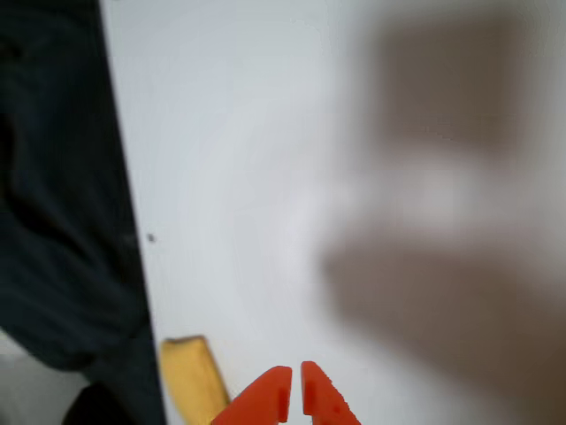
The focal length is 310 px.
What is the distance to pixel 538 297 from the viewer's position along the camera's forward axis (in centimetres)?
8.4

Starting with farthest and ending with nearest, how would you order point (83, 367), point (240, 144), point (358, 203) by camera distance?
point (83, 367) → point (240, 144) → point (358, 203)

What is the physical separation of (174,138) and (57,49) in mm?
218

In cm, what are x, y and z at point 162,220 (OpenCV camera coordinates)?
(-8.5, 0.2, 22.0)

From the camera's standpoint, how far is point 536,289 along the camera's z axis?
8.3 centimetres

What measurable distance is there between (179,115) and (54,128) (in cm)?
22.8

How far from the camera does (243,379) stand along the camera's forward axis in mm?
207

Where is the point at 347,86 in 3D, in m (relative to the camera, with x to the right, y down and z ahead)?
(0.022, -0.043, 0.101)

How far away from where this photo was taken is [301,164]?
122 mm

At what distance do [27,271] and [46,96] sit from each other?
0.23m

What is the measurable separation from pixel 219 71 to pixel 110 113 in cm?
22.7

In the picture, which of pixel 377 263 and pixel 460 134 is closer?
pixel 460 134

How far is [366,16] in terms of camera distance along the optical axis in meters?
0.09

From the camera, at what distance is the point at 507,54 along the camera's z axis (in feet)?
0.24

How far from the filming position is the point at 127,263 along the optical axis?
37.9cm

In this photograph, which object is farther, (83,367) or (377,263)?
(83,367)

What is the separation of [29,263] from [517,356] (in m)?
0.49

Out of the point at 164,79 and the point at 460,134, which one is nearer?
the point at 460,134

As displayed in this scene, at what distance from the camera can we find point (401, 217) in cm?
10.1

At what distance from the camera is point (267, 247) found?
0.15m

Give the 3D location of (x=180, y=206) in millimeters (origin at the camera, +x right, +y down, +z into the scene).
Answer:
(-64, -6, 196)

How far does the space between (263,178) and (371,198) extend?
0.172 feet

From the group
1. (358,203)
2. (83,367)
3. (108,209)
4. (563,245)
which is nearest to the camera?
(563,245)
